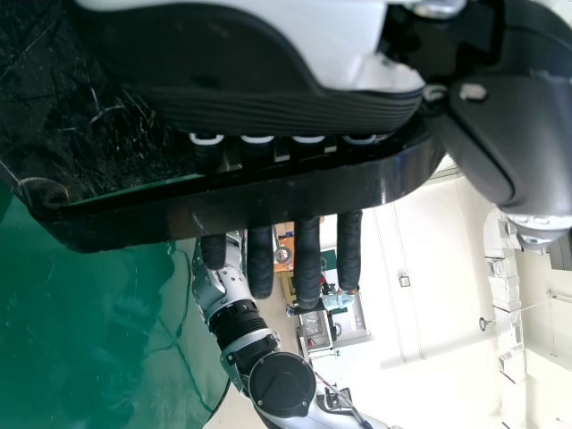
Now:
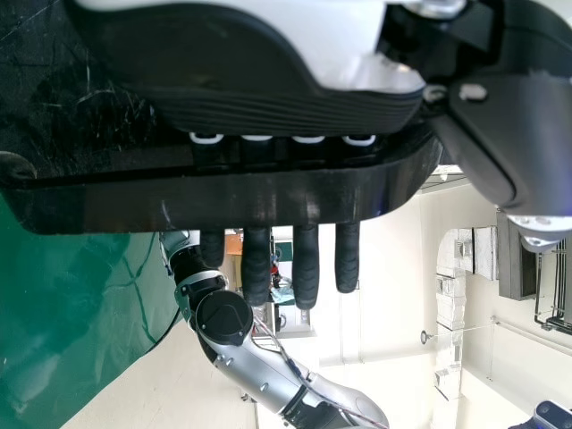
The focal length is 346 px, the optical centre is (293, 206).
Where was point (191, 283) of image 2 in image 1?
[237, 350]
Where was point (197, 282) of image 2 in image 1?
[244, 348]
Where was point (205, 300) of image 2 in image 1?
[256, 370]
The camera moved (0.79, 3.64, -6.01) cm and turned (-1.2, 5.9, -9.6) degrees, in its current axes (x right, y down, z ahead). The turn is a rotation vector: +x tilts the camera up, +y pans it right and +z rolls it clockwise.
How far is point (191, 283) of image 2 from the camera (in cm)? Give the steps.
In image 1: (237, 350)
Lens distortion: too large to triangulate
Depth ~ 39.4 cm
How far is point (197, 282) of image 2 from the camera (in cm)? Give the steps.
In image 1: (244, 348)
Lens distortion: too large to triangulate
Depth ~ 39.3 cm
